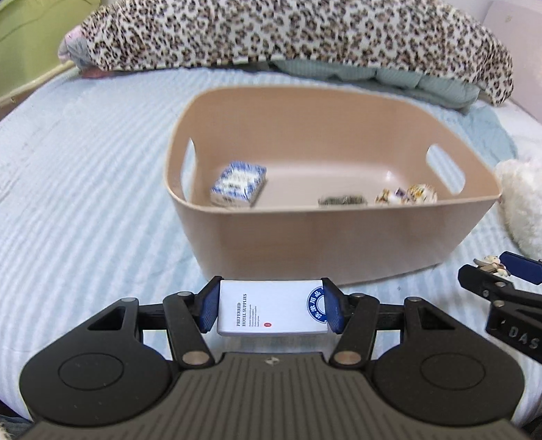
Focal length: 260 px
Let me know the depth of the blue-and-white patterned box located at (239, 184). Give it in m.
approximately 0.284 meters
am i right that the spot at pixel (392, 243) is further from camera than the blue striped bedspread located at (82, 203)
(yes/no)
no
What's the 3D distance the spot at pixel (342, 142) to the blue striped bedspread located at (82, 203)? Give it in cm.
approximately 35.1 centimeters
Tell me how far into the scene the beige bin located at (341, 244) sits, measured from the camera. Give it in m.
approximately 0.162 meters
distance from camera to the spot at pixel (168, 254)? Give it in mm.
approximately 235 millimeters
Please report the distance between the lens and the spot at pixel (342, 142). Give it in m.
approximately 0.324 meters
